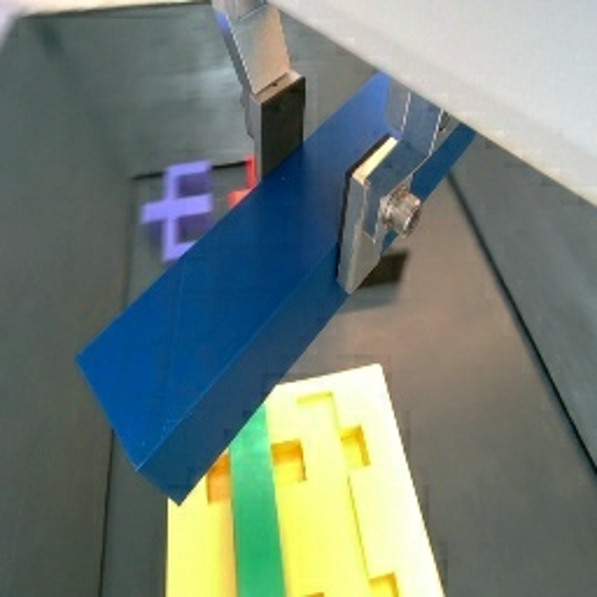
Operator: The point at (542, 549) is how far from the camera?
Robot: Looking through the camera, the point at (542, 549) is about 37.2 cm away.
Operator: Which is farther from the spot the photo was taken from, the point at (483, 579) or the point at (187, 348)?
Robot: When the point at (483, 579) and the point at (187, 348) are compared by camera distance, the farther is the point at (483, 579).
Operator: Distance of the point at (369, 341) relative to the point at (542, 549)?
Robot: The Euclidean distance from the point at (542, 549) to the point at (369, 341) measures 24.3 cm.
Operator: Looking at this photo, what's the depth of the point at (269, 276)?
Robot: The distance between the camera and the point at (269, 276) comes out to 13.8 cm.
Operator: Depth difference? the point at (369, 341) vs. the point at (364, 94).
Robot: Taking the point at (364, 94) as the reference, the point at (369, 341) is farther away by 29.8 cm.
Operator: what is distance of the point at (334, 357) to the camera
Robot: The picture puts the point at (334, 357) at a depth of 47.0 cm.
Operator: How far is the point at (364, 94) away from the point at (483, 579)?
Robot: The distance of the point at (364, 94) from the point at (483, 579) is about 36.9 cm.
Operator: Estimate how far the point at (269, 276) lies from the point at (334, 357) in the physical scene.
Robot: distance from the point at (334, 357) to the point at (269, 276) is roughly 34.4 cm
